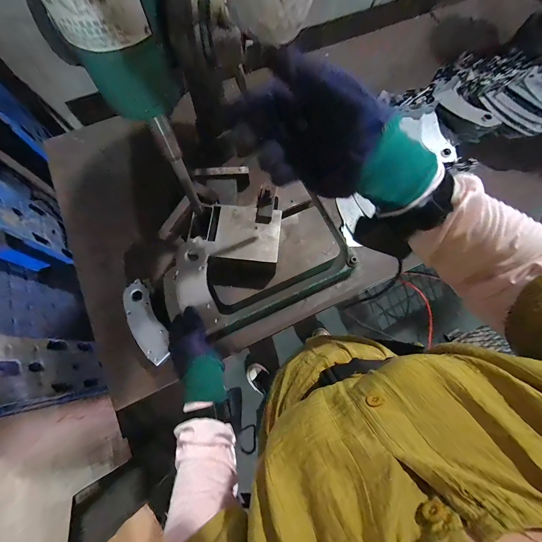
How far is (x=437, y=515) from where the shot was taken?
15.3cm

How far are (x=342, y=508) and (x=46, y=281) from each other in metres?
1.092

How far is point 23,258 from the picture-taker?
82.4cm

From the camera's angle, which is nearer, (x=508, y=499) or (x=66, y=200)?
(x=508, y=499)

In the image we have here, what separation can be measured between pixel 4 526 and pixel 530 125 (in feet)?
5.094

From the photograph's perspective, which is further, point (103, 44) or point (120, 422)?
point (120, 422)

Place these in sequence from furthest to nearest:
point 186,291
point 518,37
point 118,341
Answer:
point 518,37
point 118,341
point 186,291

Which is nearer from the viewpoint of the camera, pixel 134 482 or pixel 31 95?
pixel 31 95

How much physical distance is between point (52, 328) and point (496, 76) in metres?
1.493

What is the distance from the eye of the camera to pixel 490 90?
70.1 centimetres

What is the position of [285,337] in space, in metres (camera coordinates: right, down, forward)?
(0.074, 0.331, 1.324)

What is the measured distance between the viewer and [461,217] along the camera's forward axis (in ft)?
0.839

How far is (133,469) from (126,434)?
14.4 centimetres

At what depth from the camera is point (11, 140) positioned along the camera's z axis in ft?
2.830

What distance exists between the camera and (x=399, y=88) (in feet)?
2.603

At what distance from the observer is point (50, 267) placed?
2.997 ft

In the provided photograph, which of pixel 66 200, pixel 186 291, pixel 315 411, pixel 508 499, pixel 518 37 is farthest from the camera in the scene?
pixel 518 37

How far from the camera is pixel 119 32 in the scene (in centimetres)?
20.6

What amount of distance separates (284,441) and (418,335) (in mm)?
1291

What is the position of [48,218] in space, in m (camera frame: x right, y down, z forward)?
(-0.696, -0.164, 0.833)

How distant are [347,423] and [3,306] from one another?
0.913 meters

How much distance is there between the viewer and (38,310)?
82.7 centimetres

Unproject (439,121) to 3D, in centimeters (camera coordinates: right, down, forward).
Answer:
(46.9, -41.7, 74.0)
